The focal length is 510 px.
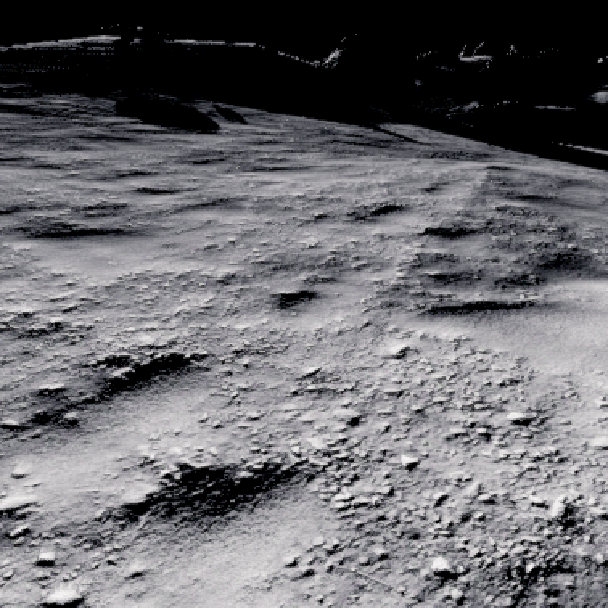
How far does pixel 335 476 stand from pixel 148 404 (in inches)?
42.1

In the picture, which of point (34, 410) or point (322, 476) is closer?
point (322, 476)

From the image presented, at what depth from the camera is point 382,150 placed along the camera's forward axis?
38.2 feet

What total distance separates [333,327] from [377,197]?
12.5 ft

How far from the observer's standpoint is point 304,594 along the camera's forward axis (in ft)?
5.56

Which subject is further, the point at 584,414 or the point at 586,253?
the point at 586,253

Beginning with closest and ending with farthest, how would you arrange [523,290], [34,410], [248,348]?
[34,410] < [248,348] < [523,290]

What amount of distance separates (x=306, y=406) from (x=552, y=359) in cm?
145

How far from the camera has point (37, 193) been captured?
671 cm

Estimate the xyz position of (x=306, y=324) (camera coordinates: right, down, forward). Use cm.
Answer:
(2, 12, 354)

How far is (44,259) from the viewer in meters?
4.71

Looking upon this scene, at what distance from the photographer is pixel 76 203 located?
6.45 metres

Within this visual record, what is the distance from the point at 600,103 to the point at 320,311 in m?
68.7

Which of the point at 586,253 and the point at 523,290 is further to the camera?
the point at 586,253

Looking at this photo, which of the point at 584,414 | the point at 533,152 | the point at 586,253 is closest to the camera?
the point at 584,414

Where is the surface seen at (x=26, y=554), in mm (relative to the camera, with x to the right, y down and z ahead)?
(-950, 849, 1887)

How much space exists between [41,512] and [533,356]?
255cm

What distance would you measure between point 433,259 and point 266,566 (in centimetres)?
348

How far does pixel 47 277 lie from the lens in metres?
4.31

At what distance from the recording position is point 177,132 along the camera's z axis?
1133 cm

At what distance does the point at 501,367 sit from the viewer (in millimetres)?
2896

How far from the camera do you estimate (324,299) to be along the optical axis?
3923mm

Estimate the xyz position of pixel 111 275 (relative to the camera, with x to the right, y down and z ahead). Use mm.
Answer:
(-1599, -254, 4354)
